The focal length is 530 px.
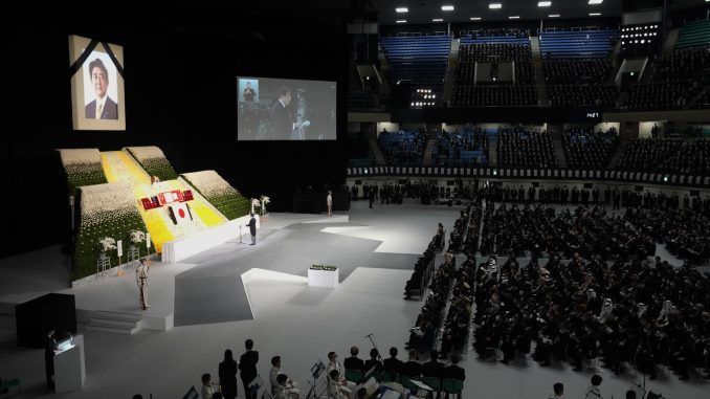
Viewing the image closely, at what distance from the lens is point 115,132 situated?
2234 centimetres

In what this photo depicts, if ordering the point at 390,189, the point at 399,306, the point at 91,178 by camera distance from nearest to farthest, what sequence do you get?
the point at 399,306, the point at 91,178, the point at 390,189

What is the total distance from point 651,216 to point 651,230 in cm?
408

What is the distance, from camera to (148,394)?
10086mm

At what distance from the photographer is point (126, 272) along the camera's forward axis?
57.4 ft

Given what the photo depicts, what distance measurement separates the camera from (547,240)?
21125mm

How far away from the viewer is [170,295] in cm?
1535

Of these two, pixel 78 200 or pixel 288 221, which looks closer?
pixel 78 200

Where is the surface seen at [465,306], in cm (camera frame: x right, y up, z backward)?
(270, -261, -1297)

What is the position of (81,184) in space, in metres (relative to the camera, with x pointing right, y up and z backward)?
(-9.45, 0.51, -18.33)

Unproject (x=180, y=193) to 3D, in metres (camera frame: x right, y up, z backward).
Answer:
(-7.33, 0.26, -22.34)

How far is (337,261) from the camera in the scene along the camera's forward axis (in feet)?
67.5

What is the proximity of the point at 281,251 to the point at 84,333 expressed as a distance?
891 cm

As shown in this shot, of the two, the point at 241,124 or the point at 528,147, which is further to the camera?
the point at 528,147

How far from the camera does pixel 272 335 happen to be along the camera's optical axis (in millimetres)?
13094

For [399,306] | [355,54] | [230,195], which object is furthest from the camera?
[355,54]

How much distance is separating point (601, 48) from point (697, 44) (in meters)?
8.73

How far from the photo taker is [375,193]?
39.2m

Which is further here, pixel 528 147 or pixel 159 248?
pixel 528 147

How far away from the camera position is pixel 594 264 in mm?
16875

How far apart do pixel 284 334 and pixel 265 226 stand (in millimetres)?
13544

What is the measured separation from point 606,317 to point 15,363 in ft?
43.4

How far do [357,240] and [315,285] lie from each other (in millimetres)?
7261
